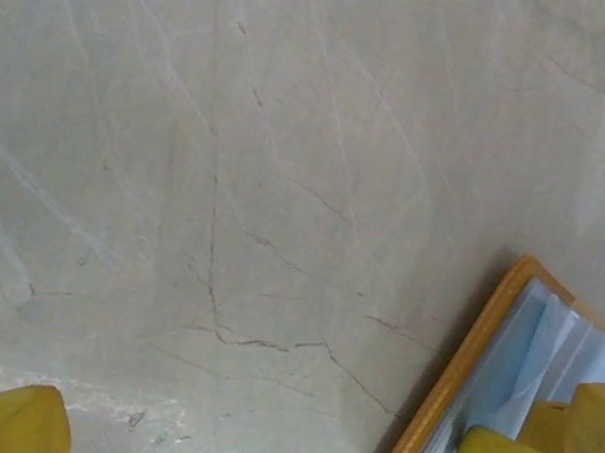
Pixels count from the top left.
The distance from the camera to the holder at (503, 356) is 21.4 cm.
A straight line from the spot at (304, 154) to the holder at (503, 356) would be 11.6 cm long.
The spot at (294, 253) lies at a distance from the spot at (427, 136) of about 5.0 cm.
